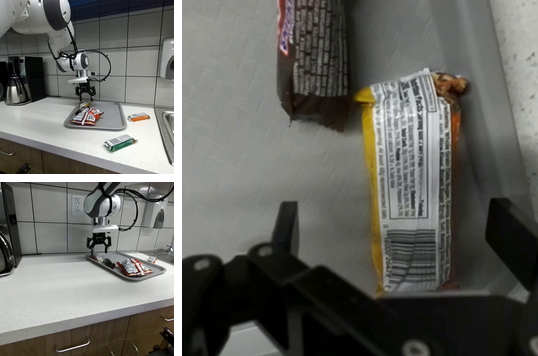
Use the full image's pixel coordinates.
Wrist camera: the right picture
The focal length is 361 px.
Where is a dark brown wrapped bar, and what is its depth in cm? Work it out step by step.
Pixel: (320, 54)
Edge pixels: (277, 66), (349, 66)
Span in pixels = 349 − 277 = 72 px
Real span ≈ 3.2 cm
Distance from the camera = focal length × real span ÷ span in pixels = 361 × 3.2 ÷ 72 = 16.0 cm
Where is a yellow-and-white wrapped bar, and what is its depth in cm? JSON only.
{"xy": [411, 178], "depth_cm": 16.3}
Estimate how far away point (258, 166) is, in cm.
19.7
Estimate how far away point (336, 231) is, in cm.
20.7
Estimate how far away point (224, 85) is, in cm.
18.3
